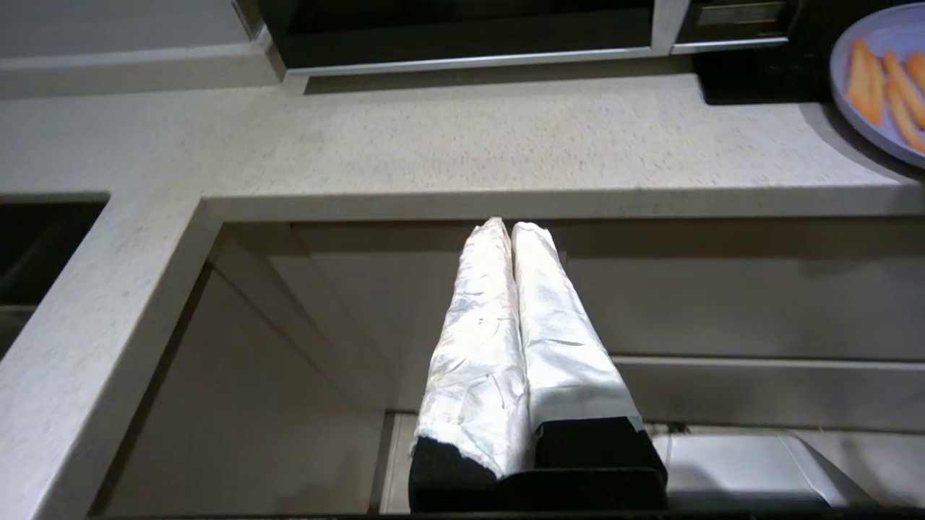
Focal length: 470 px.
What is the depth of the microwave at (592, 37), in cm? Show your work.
Actual size ~ 48.2 cm
Edge pixels: (273, 37), (788, 37)
Size in the image = 788 - 273 = 515 px
Depth = focal length * actual size / size in the image = 470 * 48.2 / 515 = 44.0 cm
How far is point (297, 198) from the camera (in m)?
0.442
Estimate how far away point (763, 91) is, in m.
0.425
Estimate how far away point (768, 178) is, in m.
0.378
